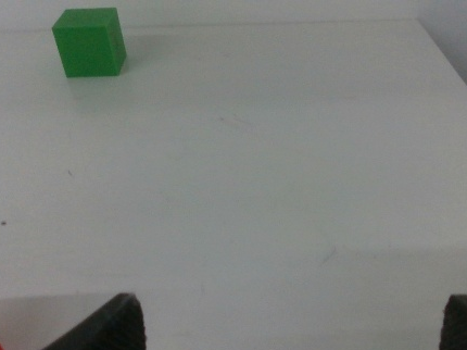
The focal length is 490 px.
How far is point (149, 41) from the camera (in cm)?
55.2
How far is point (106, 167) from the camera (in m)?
0.362
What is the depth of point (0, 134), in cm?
40.1
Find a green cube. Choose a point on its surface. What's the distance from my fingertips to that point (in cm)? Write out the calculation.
Where the fingertips would meet: pixel (291, 330), depth: about 11.9 cm
Green cube: pixel (88, 36), depth: about 45.5 cm
Forward = object depth - fingertip depth = 45.5 - 11.9 = 33.6 cm
Right of the fingertips: about -16.7 cm
Down from the fingertips: about -18.1 cm
Distance = sqrt(forward^2 + right^2 + down^2) = sqrt(33.6^2 + (-16.7)^2 + (-18.1)^2) = 41.7 cm
